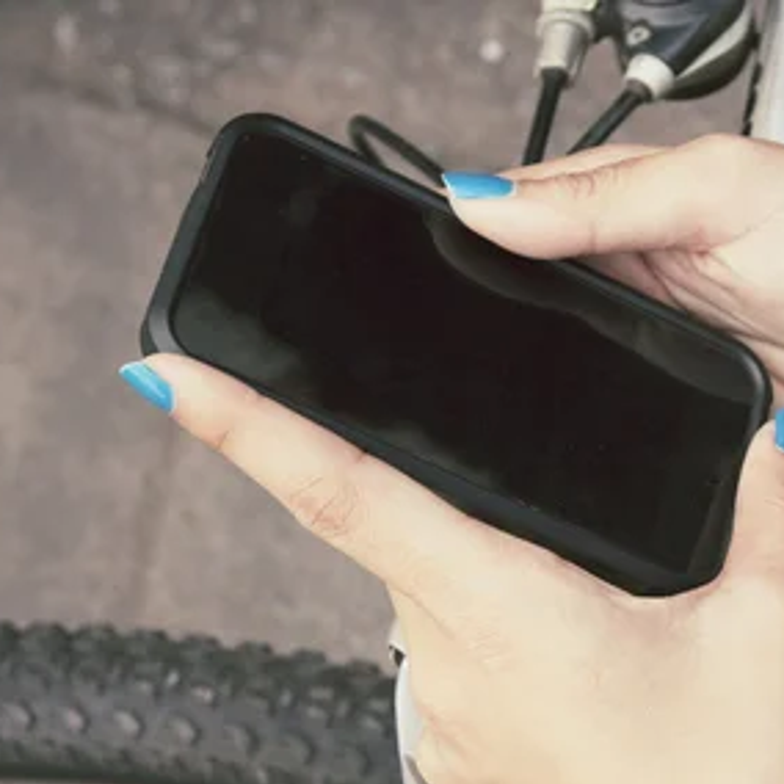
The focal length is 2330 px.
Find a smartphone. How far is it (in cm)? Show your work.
Pixel: (462, 354)
Endpoints: (186, 211), (732, 503)
Span in pixels = sqrt((732 - 186)^2 + (503 - 211)^2) = 619 px
True span ≈ 13.8 cm
Depth = focal length * true span / span in pixels = 2330 * 13.8 / 619 = 51.9 cm
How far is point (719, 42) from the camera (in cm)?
59.1
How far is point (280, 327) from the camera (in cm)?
50.5
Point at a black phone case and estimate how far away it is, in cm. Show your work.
Pixel: (429, 473)
Endpoints: (191, 197), (727, 550)
Span in pixels = sqrt((727 - 191)^2 + (550 - 197)^2) = 642 px
True span ≈ 14.2 cm
Depth = focal length * true span / span in pixels = 2330 * 14.2 / 642 = 51.5 cm
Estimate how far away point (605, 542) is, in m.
0.517
